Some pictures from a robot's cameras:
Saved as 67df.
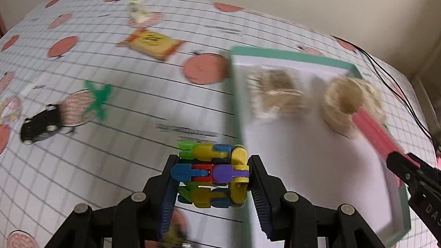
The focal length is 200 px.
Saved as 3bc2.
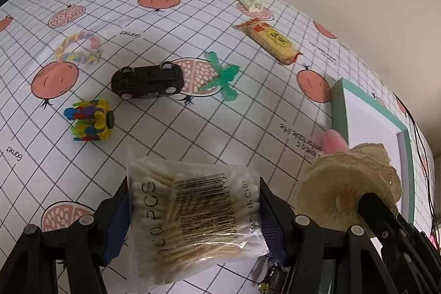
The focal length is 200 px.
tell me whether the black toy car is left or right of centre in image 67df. Left.
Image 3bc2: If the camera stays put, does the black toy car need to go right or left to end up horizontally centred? Right.
